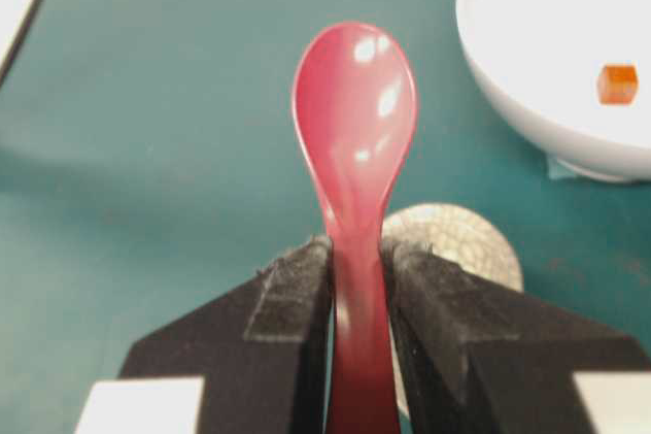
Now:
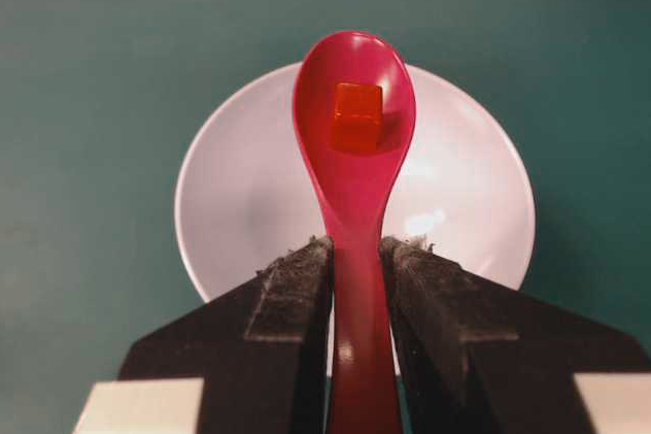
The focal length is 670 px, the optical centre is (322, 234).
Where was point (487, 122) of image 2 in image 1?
out of view
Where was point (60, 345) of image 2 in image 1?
[312, 212]
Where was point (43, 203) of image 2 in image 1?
[278, 96]
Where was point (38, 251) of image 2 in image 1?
[278, 134]
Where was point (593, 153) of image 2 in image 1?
out of view
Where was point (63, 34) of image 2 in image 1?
out of view
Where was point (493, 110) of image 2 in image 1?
out of view
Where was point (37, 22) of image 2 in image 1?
out of view
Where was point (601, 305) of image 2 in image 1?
out of view
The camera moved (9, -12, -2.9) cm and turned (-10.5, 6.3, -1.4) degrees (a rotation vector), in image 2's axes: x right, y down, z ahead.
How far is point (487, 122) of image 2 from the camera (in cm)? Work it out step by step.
Match in image 1: out of view, so can't triangulate
Estimated depth ≈ 30.8 cm
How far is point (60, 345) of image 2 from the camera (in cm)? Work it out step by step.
Match in image 1: (312, 212)
Lens distortion: small
Without the rotation = (312, 212) rotated by (10.5, -6.3, 1.4) degrees = (239, 85)
Disparity in y = 85 - 345 = -260 px
Pixels from centre = 85 - 234 = -149 px
Depth = (focal length · move down - pixels from centre · move ahead) / disparity = (670 · (-12) - (-149) · (-2.9)) / (-260) = (-8040 - 432.1) / (-260) = -8472.1 / (-260) = 32.6 cm
